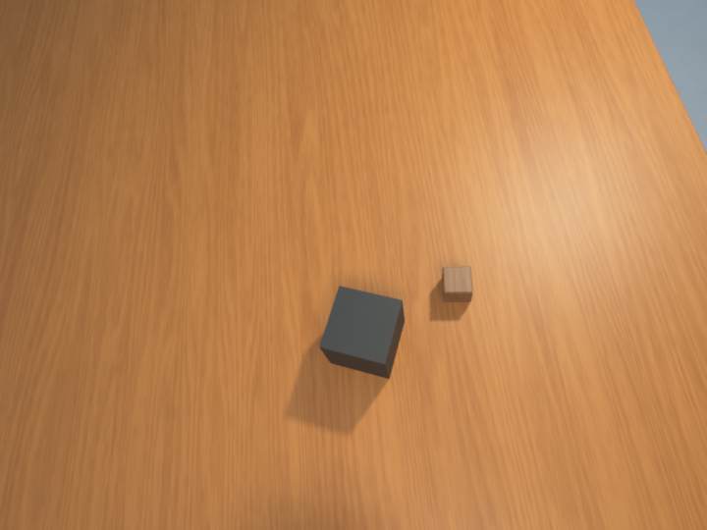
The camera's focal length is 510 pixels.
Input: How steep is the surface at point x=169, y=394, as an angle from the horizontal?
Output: 0 deg
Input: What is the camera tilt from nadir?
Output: 26 deg
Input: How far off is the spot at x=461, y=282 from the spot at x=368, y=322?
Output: 6.7 cm
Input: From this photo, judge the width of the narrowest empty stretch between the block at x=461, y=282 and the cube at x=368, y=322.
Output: 2.8 cm
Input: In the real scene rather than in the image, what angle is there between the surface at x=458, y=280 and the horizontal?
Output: 0 deg
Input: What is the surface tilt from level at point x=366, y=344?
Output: 0 deg
